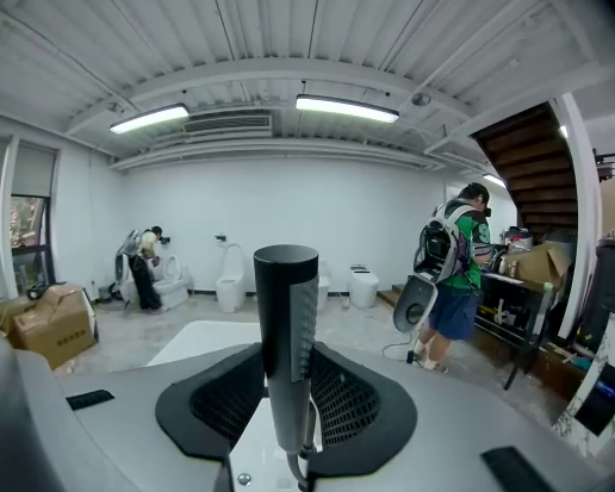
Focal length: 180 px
<question>Determine the distance from the surface at <385, 226> to the surface at <317, 154>.</question>
<answer>Approx. 1.81 m</answer>
<question>Determine the distance from the surface at <410, 296> to the surface at <181, 343>.</question>
<answer>Approx. 1.62 m</answer>
<question>Determine the distance from the surface at <328, 157> to the surface at <351, 180>.</question>
<answer>Approx. 0.58 m</answer>
<question>depth from camera for the surface at <351, 180></question>
<answer>Approx. 3.18 m</answer>
<question>how far away is the surface at <385, 226> from the camera in this shot</question>
<answer>Approx. 3.32 m</answer>
<question>Compare the depth of the surface at <410, 296> and the surface at <181, 343>; which is closer to the camera?</question>
<answer>The surface at <181, 343></answer>
